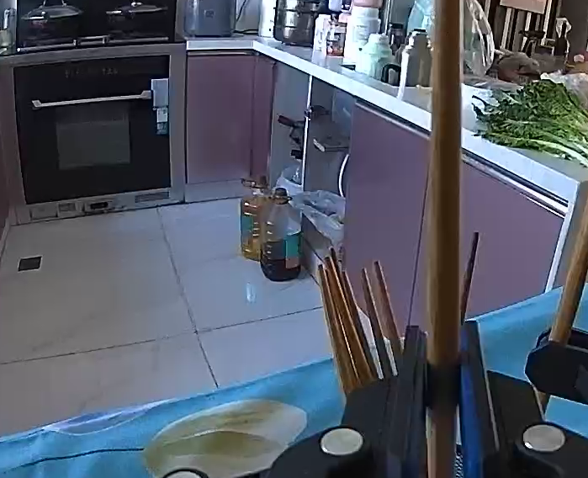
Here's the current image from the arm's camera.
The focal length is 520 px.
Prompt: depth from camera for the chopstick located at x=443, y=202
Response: Roughly 9.2 centimetres.

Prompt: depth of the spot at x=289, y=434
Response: Roughly 38.6 centimetres.

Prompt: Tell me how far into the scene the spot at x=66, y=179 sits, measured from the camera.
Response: Roughly 227.8 centimetres.

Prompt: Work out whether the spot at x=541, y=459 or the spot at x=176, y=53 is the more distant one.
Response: The spot at x=176, y=53.

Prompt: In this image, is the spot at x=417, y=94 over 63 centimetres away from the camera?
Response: Yes.

